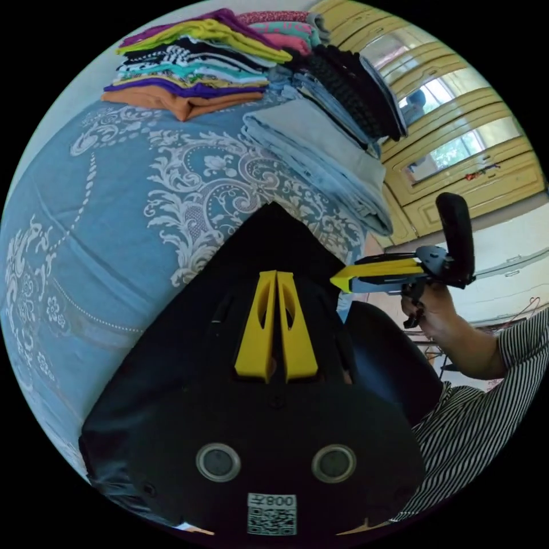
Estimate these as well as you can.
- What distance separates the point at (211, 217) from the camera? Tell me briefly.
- 15 in or so.
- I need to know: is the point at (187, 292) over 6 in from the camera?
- Yep
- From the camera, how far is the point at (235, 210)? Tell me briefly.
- Around 16 in.
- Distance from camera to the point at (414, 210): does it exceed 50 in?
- Yep
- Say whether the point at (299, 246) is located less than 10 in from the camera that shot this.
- Nope
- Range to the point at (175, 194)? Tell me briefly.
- Estimated at 14 in.
